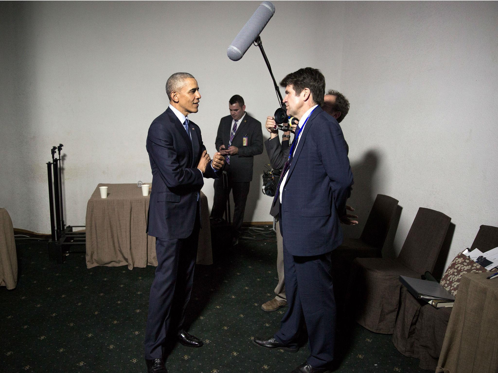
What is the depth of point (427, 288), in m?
2.082
